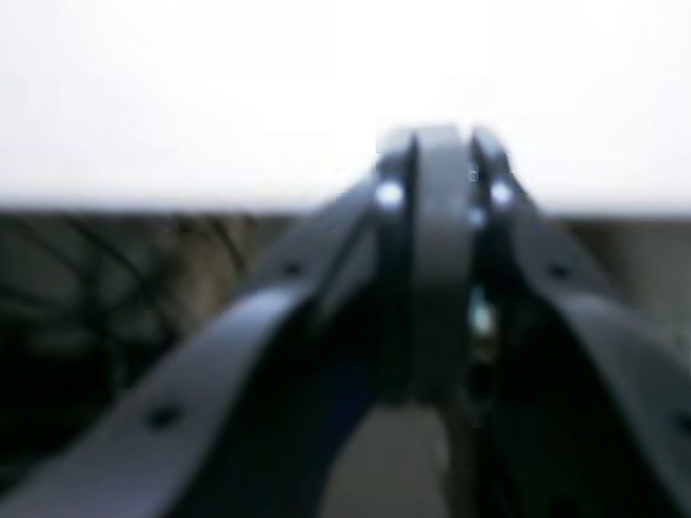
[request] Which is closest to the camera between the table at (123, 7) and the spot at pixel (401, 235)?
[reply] Pretty sure it's the spot at pixel (401, 235).
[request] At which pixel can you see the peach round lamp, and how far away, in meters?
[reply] I don't see a peach round lamp.
